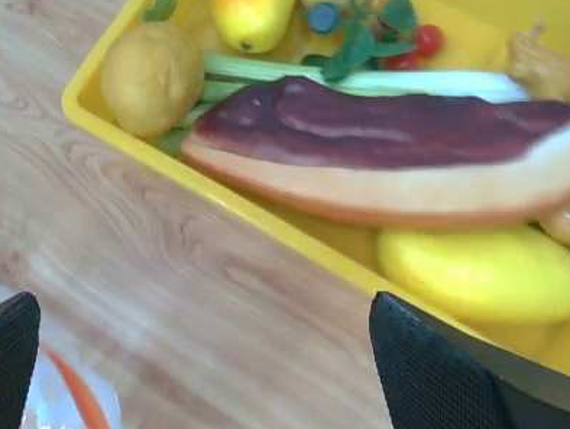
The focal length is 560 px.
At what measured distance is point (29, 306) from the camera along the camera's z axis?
0.430 feet

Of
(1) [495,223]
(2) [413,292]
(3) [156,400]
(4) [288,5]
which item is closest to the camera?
(1) [495,223]

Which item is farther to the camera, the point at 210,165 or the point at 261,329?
the point at 261,329

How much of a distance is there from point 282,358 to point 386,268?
9.3cm

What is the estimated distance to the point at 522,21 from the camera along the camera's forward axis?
1.385 feet

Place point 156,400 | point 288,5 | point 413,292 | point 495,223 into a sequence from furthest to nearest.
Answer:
point 288,5
point 156,400
point 413,292
point 495,223

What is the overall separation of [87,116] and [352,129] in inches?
6.73

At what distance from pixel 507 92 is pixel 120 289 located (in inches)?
11.41

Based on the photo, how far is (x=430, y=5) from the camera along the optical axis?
17.51 inches

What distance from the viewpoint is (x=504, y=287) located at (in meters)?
0.34

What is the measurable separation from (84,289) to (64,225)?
0.170 feet

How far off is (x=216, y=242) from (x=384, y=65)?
0.17 m

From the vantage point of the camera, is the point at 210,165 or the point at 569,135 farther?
the point at 210,165

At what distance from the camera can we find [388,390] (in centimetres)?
14.1

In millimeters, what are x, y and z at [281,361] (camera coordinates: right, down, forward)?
(-3, 100, 380)

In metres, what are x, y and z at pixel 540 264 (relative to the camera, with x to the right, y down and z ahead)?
(0.145, 0.029, 0.341)

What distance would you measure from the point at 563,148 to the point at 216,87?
0.22 meters

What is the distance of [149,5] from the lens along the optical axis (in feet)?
1.28

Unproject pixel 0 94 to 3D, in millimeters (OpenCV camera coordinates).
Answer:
(-231, -98, 433)

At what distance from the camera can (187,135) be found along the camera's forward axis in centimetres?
37.6

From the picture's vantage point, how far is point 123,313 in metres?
0.39

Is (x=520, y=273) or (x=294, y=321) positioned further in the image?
(x=294, y=321)

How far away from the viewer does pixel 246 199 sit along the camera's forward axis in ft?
1.25
